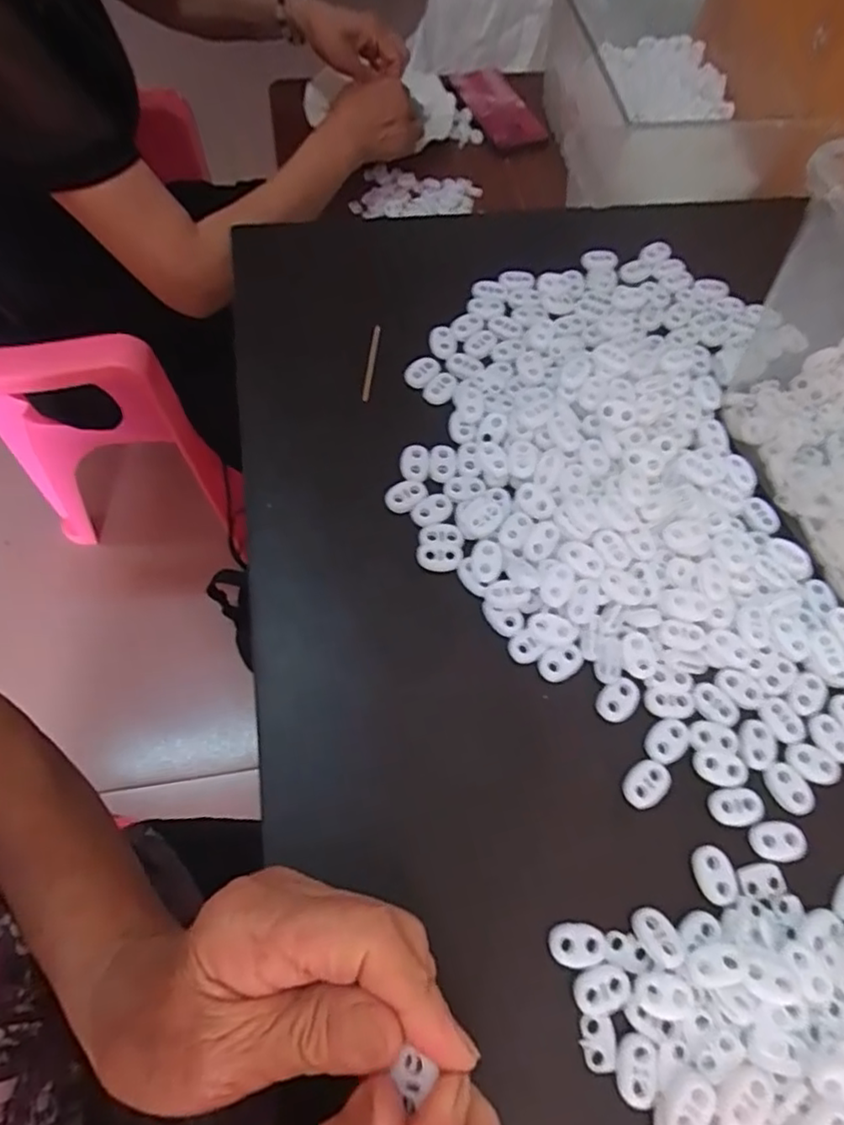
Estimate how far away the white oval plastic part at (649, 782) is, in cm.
29.2
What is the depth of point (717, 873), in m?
0.276
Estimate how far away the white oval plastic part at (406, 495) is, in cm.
34.7
